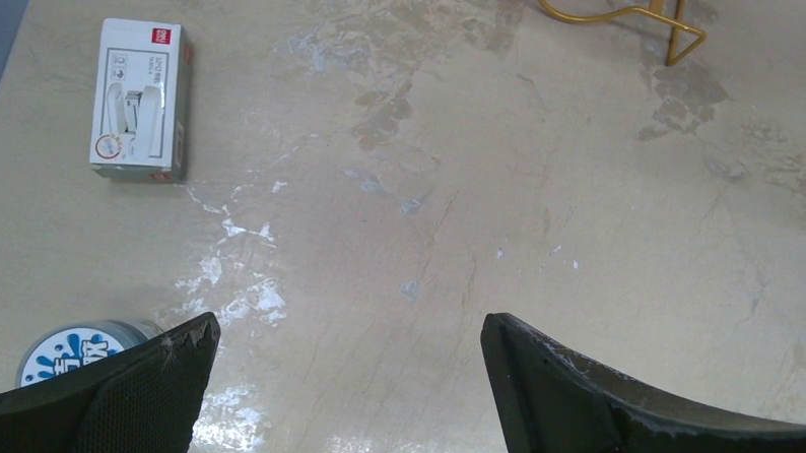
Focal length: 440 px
Does the left side of the frame lie nearer to the small white box located at (146, 51) than the right side does?
Yes
If the photo were flipped horizontally, which side would the small white box located at (146, 51) be on, right or left?
Right
